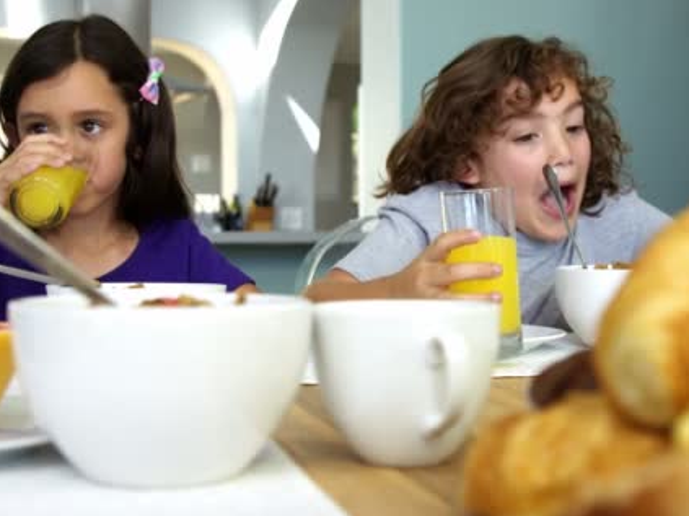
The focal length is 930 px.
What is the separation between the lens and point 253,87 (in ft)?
19.9

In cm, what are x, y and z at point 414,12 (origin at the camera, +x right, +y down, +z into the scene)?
(20, -71, 267)

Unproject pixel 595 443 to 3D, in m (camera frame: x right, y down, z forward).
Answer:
(0.08, 0.06, 0.29)

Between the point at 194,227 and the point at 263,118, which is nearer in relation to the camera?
the point at 194,227

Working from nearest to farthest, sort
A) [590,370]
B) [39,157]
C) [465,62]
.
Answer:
[590,370], [39,157], [465,62]

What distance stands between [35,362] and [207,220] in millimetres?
5105

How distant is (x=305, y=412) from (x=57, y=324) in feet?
0.94

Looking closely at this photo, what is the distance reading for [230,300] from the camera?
1.79 ft

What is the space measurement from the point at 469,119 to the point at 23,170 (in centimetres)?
72

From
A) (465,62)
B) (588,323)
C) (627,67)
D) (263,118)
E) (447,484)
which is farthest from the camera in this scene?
(263,118)

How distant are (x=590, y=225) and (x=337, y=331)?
1.26m

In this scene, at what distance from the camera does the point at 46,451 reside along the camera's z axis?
0.54 m

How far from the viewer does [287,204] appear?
5733mm

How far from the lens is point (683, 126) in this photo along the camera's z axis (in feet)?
9.68

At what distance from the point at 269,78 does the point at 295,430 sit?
5349 millimetres

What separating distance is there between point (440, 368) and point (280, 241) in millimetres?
2960

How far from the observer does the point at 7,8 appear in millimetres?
5481

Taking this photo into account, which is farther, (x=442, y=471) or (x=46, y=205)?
(x=46, y=205)

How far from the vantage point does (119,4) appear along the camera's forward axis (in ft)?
11.4

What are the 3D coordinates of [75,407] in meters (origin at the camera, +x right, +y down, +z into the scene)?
(-0.12, 0.07, 0.43)

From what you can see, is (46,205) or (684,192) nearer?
(46,205)

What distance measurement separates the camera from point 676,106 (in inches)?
115

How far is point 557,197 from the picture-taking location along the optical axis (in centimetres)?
137
